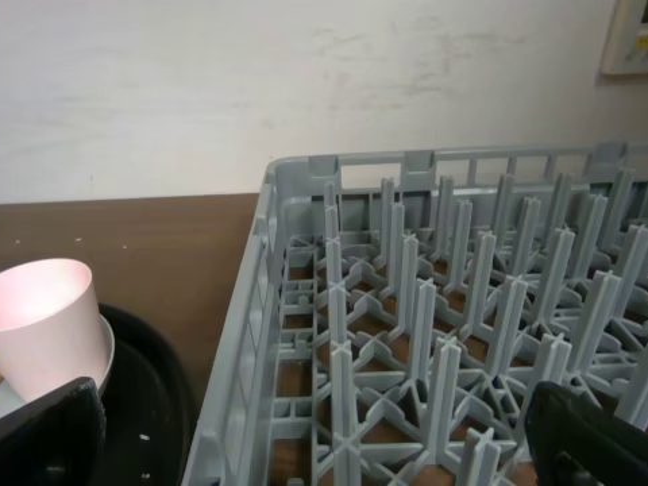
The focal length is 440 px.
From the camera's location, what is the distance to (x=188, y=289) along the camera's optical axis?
0.433 m

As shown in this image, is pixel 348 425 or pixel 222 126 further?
pixel 222 126

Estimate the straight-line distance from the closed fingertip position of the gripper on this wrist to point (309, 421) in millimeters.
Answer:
192

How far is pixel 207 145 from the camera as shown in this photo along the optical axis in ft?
1.977

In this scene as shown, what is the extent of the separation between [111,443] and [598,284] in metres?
0.319

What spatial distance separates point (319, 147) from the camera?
0.606 m

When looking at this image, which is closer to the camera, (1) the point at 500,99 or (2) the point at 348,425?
(2) the point at 348,425

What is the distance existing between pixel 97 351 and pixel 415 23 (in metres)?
0.490

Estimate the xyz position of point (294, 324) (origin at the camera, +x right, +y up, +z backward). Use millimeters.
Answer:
(-24, -68, -363)

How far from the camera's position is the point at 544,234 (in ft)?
1.414

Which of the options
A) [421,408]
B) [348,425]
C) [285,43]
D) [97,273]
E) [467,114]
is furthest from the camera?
[467,114]

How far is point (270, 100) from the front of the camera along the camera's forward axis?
0.573m

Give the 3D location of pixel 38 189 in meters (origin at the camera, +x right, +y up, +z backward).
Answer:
(-0.426, 0.080, -0.634)

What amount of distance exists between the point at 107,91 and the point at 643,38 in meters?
0.667

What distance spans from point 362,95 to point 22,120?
0.466 meters

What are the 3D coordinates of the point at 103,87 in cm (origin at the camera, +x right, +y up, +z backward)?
(-29.0, 20.5, -56.2)

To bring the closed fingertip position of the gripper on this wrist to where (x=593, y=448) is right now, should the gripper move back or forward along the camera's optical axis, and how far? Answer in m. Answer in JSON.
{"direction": "back", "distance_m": 0.020}

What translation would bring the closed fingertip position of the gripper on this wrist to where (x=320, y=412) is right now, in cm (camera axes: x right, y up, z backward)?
(0.1, -7.4, -18.6)

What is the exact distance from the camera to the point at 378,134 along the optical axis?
59.7 cm

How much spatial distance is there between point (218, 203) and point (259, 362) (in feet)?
1.282

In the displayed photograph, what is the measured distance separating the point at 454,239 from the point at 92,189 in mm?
529

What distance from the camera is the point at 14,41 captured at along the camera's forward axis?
21.01 inches

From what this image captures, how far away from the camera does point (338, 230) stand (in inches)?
18.93

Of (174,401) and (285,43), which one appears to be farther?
(285,43)

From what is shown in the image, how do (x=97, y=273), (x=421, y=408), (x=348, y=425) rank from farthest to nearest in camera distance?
(x=97, y=273), (x=421, y=408), (x=348, y=425)

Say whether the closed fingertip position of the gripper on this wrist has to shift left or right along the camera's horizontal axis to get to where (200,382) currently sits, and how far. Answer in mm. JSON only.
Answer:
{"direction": "left", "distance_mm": 90}

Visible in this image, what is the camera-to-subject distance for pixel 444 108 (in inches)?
22.82
